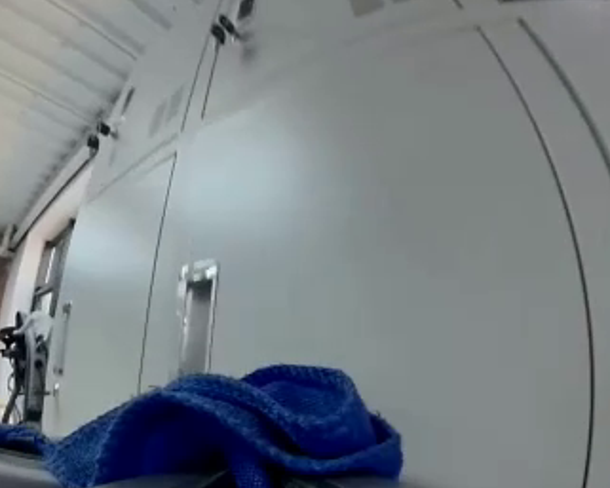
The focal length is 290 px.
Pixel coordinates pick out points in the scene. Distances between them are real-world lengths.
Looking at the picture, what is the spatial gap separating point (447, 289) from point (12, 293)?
4310 millimetres

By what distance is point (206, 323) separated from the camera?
18.6cm

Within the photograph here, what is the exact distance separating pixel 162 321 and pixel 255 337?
0.097 m

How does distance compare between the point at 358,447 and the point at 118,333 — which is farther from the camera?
the point at 118,333

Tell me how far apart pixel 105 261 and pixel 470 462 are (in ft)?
1.259

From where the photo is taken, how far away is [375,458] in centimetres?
8.2

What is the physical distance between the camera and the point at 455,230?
0.138 meters

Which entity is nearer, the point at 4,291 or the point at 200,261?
the point at 200,261

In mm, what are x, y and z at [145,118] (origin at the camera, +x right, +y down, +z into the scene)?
(-233, -203, 395)

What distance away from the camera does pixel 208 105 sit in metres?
0.303

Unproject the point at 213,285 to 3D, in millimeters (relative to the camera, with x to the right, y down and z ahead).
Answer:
(-65, 29, 196)

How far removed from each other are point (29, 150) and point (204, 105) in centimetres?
292.8

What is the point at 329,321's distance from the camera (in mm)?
148

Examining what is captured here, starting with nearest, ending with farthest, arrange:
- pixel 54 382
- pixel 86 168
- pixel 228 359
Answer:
pixel 228 359 → pixel 54 382 → pixel 86 168

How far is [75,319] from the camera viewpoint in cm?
29.5

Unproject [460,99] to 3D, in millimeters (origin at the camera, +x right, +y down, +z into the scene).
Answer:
(93, -88, 164)

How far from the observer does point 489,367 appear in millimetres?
107

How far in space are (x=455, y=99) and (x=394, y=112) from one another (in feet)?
0.123

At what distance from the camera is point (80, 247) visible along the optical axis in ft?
1.178

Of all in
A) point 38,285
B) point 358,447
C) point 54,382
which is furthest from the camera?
point 38,285

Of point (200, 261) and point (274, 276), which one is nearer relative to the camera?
point (274, 276)

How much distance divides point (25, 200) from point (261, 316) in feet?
13.287

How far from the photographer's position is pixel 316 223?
17.6cm
